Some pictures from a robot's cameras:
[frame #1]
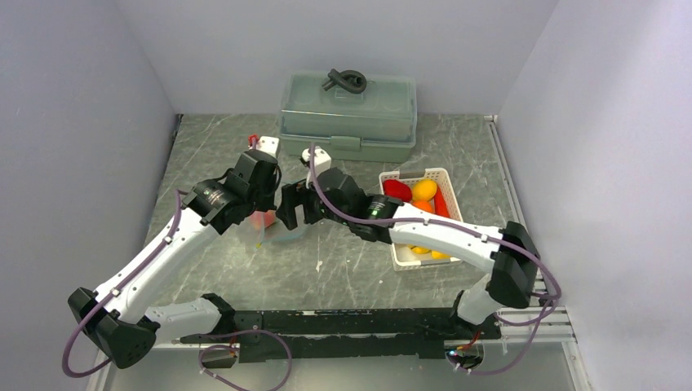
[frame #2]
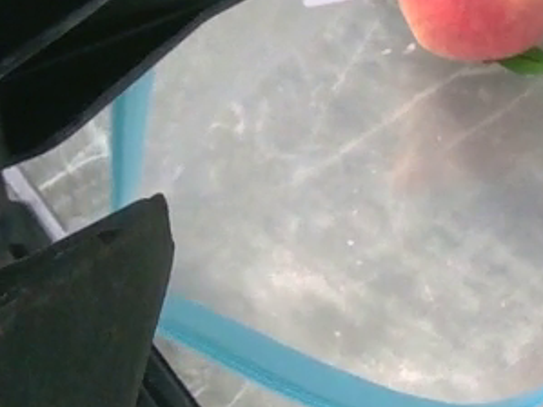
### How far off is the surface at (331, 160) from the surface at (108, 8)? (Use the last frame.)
roughly 27.0 centimetres

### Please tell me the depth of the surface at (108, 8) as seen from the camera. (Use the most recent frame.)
It's 14.6 centimetres away.

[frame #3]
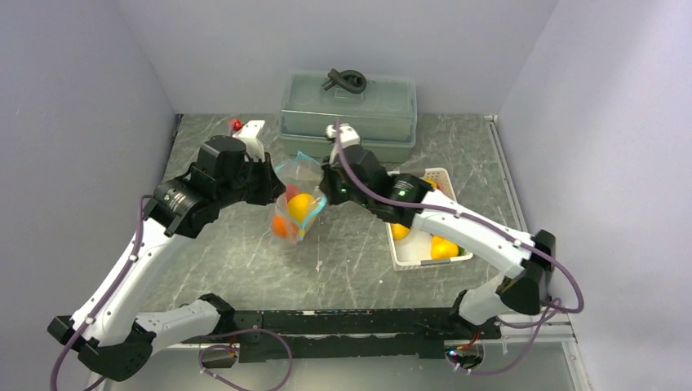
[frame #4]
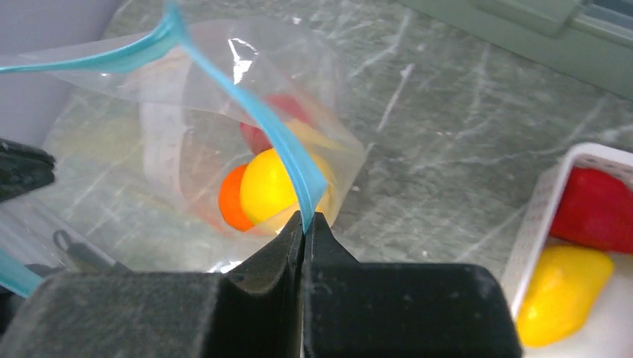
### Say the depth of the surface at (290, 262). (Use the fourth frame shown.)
It's 8.7 centimetres away.

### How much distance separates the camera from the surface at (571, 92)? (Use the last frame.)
Approximately 36.5 centimetres.

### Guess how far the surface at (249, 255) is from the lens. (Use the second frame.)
I'd estimate 42.7 centimetres.

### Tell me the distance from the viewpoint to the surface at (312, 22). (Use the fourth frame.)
It's 45.7 centimetres away.

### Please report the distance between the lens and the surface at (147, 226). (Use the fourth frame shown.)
Its depth is about 47.1 centimetres.

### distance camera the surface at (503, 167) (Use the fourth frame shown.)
I'd estimate 37.0 centimetres.

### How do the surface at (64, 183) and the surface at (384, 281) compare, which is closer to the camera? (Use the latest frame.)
I'd say the surface at (384, 281).

